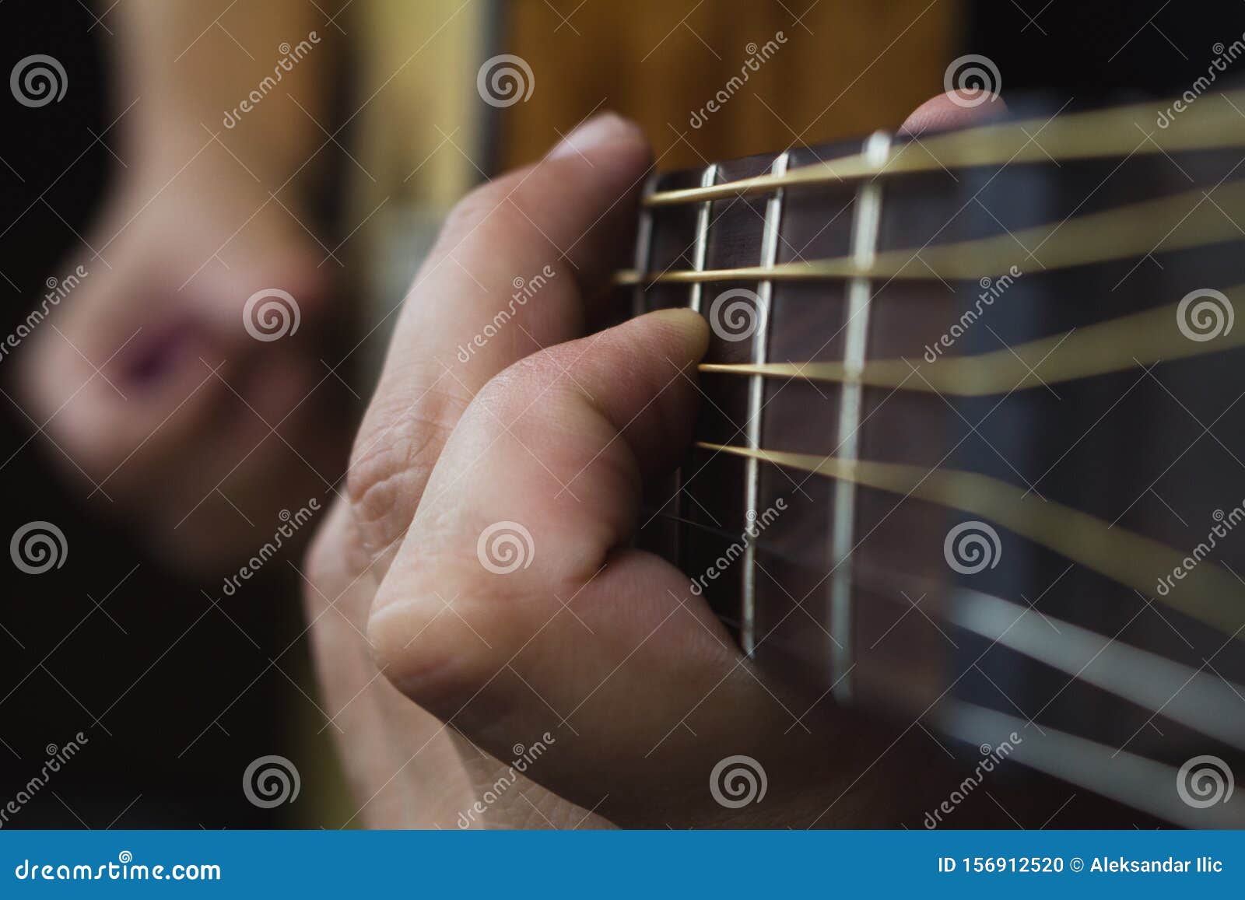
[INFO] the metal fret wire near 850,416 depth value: 11.2 cm
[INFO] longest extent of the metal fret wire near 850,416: 4.5 cm
